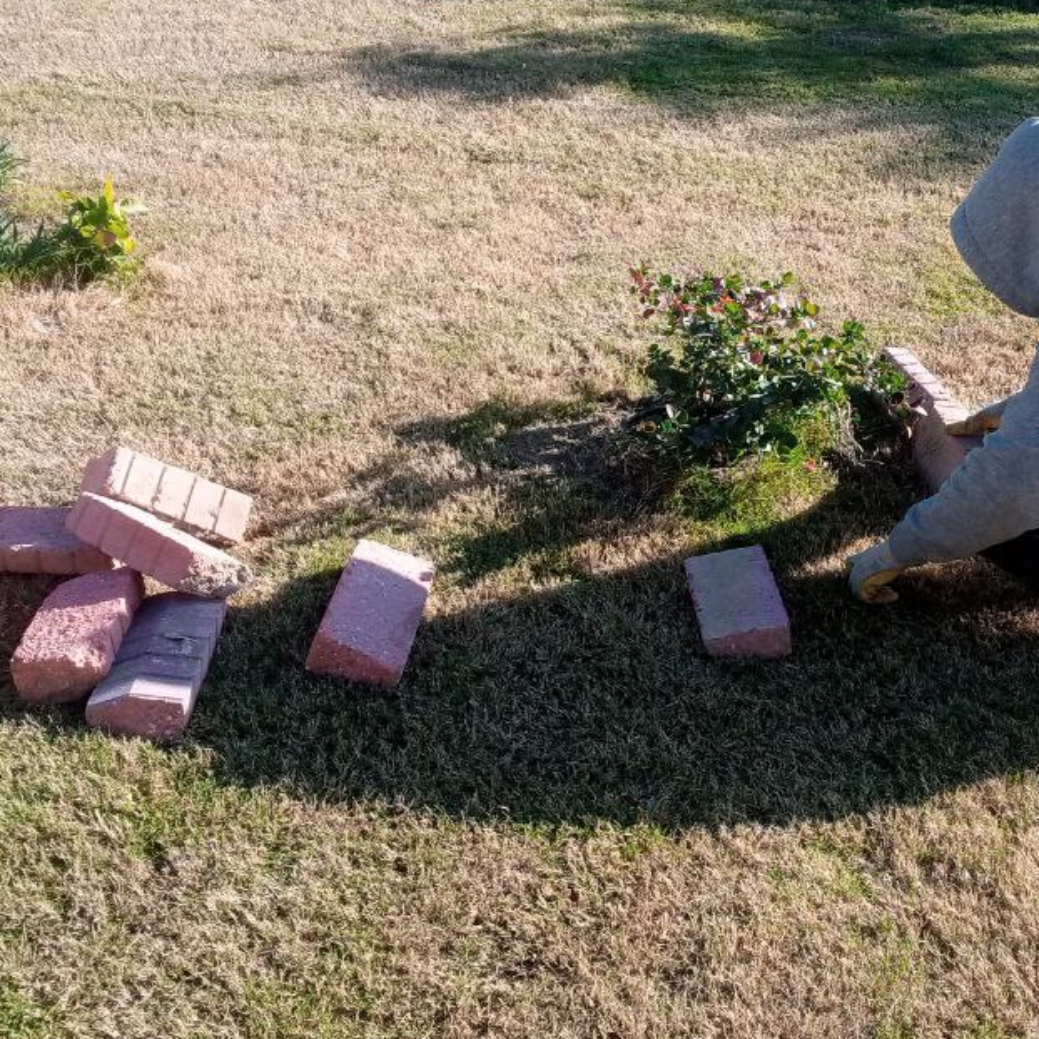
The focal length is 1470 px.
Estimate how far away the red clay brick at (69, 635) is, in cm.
317.0
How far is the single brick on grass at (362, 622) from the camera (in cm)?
335.4
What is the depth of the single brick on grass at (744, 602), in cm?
350.4
